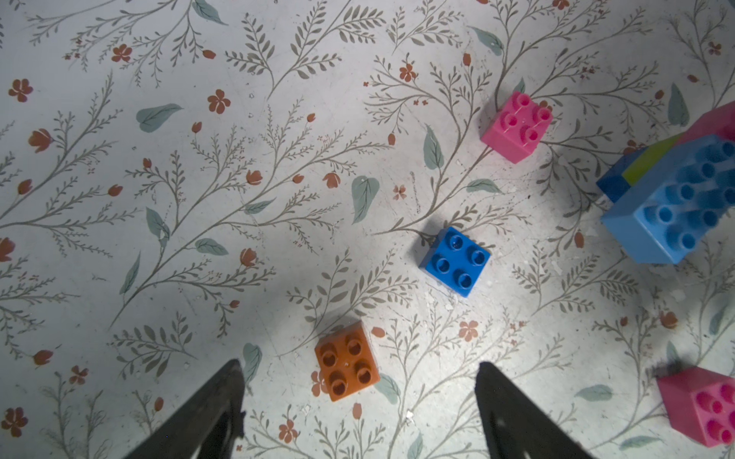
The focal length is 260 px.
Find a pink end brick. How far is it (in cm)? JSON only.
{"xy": [519, 125], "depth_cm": 17.4}
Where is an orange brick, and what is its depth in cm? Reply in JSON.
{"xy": [343, 351], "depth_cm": 15.5}
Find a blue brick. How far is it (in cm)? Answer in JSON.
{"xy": [455, 260], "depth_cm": 16.3}
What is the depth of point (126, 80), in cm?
19.0
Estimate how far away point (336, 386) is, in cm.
15.2
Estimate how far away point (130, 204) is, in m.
0.180
